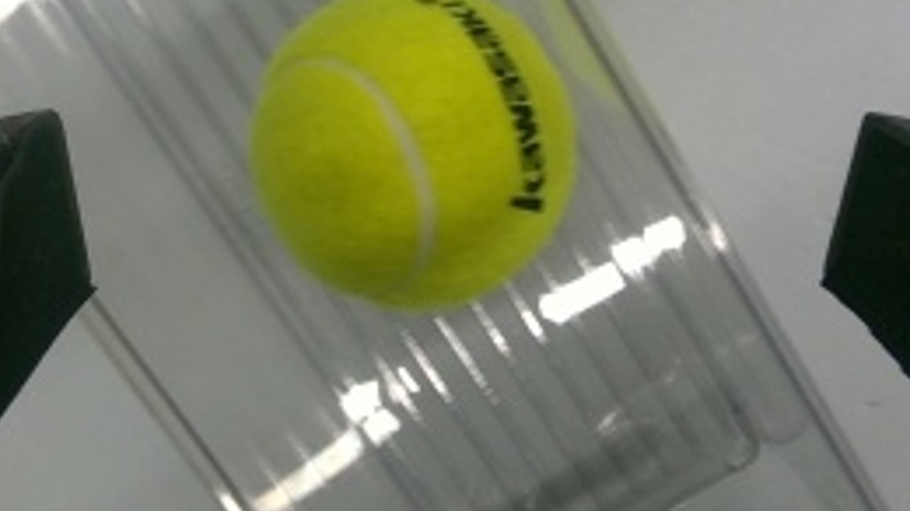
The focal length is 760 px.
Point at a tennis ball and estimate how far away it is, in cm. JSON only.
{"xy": [411, 141], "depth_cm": 12.8}
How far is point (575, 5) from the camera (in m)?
0.19
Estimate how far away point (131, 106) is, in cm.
19.3
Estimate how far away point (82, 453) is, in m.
0.21
